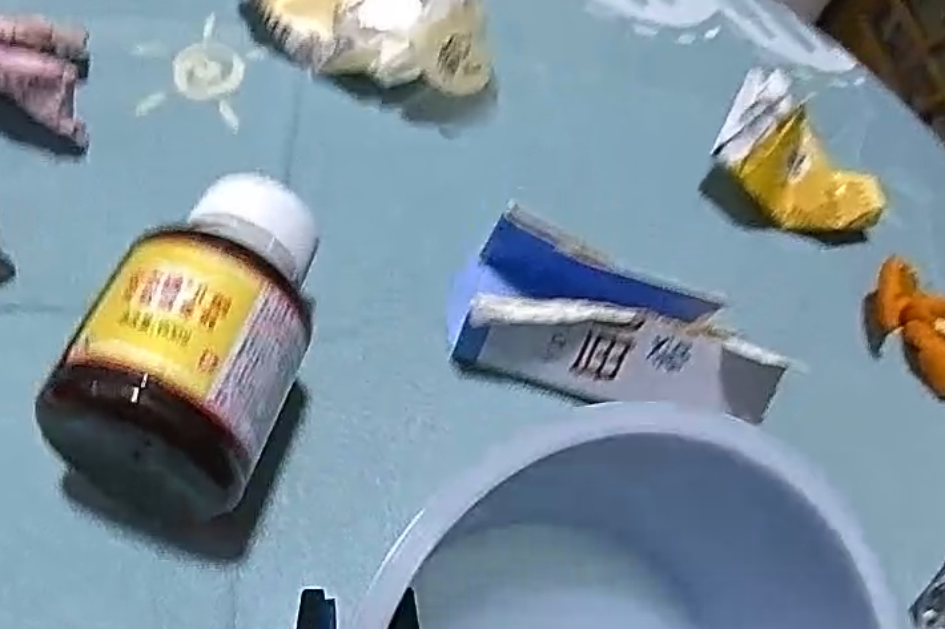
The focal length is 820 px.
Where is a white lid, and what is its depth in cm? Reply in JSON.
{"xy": [253, 210], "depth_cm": 16.9}
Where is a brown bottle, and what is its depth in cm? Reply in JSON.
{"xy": [164, 396], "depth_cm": 13.8}
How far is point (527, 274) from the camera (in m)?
0.203
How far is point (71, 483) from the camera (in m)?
0.173
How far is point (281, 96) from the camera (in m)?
0.231
